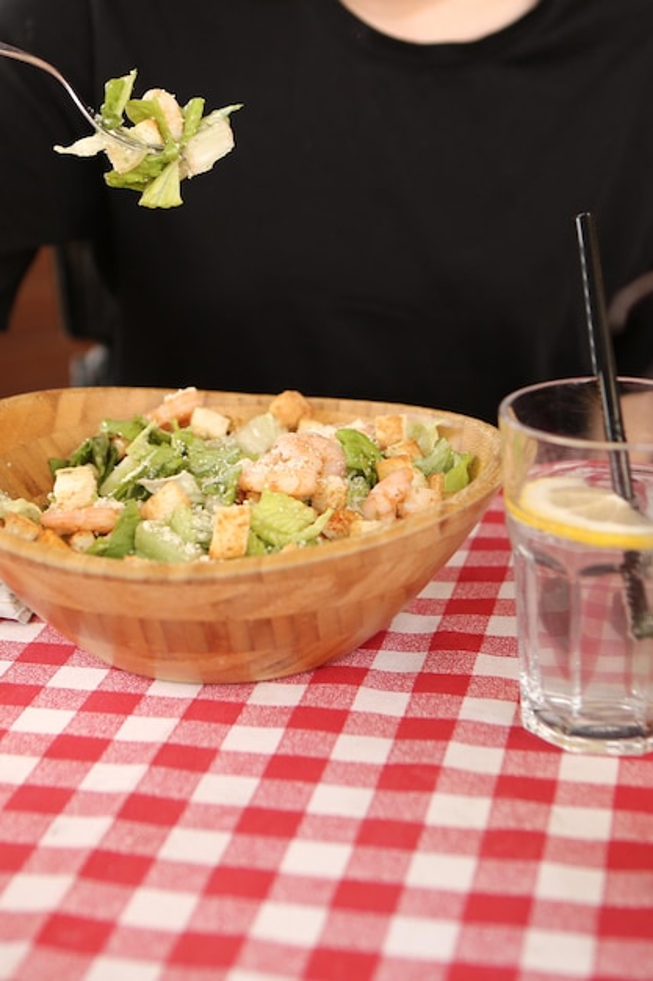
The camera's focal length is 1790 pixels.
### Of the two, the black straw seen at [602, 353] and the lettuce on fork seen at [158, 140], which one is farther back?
lettuce on fork

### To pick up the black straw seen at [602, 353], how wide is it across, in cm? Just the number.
0.6

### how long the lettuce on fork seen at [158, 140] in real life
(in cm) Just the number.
7.3

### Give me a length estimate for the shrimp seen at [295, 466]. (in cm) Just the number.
4.1

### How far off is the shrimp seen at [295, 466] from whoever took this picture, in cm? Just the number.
67.7

